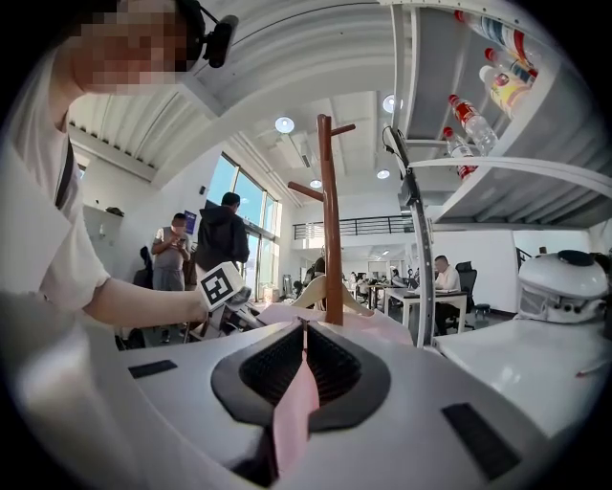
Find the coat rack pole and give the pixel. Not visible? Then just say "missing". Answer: column 331, row 220
